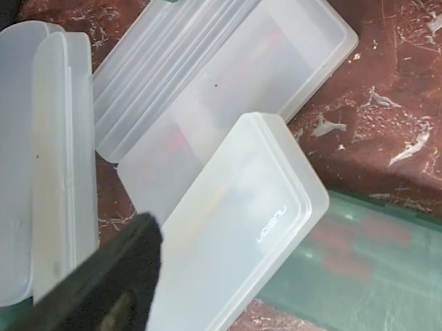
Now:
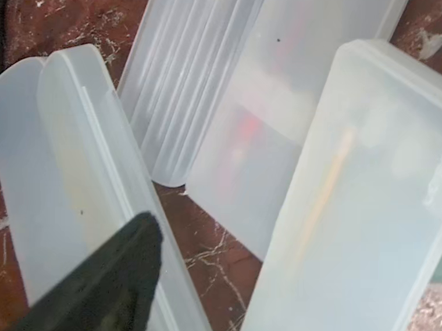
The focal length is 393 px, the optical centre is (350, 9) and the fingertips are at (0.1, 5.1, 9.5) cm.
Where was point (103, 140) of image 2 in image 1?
[70, 110]
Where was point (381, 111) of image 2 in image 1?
[254, 168]
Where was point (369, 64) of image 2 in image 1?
[256, 132]
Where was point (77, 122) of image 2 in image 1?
[56, 90]
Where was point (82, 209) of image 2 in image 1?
[39, 154]
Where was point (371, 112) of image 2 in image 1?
[248, 166]
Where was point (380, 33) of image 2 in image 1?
[284, 108]
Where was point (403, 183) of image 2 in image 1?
[251, 222]
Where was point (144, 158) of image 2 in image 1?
[95, 133]
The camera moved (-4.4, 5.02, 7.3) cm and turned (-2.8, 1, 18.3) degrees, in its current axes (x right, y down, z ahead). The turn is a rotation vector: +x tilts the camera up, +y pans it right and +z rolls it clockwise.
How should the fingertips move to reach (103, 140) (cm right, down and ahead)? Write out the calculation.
Same point in image 1: (70, 110)
Lens distortion: small
With the camera's turn undone = (70, 110) rotated by (2.8, -1, -18.3) degrees = (107, 174)
Parallax in y = 174 - 140 = 34 px
Pixels from centre = 174 - 9 = 165 px
Depth = (focal length × move down - pixels from centre × move ahead) / parallax = (393 × 5.02 - 165 × 7.3) / 34 = (1972.86 - 1204.5) / 34 = 768.36 / 34 = 22.6 cm
Right of the camera ≈ -14.2 cm
Down from the camera ≈ 7.1 cm
From the fingertips = (right, down, depth) - fingertips = (-14.2, 7.1, 22.6) - (0.1, 5.1, 9.5) = (-14.3, 2.0, 13.1) cm
Between the fingers? no
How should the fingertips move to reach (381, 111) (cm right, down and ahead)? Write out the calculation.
Same point in image 1: (254, 168)
Lens distortion: small
With the camera's turn undone = (254, 168) rotated by (2.8, -1, -18.3) degrees = (300, 169)
Parallax in x = 300 - 381 = -81 px
Pixels from centre = 300 - 350 = -50 px
Depth = (focal length × move right - pixels from centre × move ahead) / parallax = (393 × (-4.4) - (-50) × 7.3) / (-81) = (-1729.2 - (-365)) / (-81) = -1364.2 / (-81) = 16.8 cm
Right of the camera ≈ 1.3 cm
Down from the camera ≈ 4.1 cm
From the fingertips = (right, down, depth) - fingertips = (1.3, 4.1, 16.8) - (0.1, 5.1, 9.5) = (1.2, -1.0, 7.3) cm
Between the fingers? no
